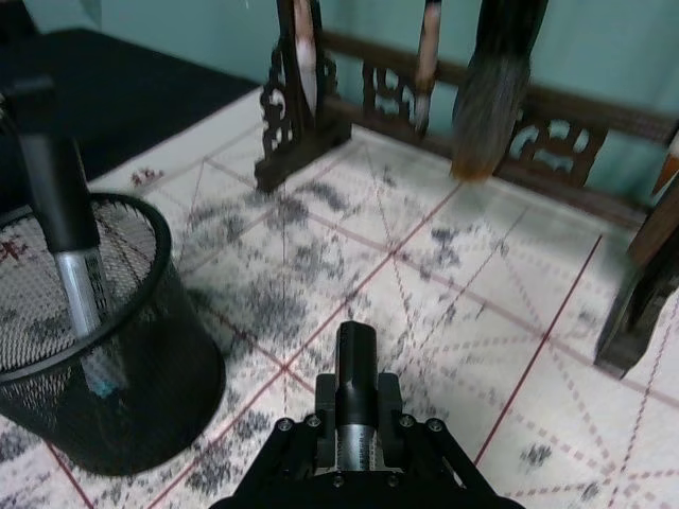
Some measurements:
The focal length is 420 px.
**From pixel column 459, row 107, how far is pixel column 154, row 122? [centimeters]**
31.6 centimeters.

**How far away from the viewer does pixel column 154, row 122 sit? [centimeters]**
40.0 centimeters.

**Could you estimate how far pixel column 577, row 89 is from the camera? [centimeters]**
28.2 centimeters.

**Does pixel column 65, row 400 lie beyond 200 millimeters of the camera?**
No.

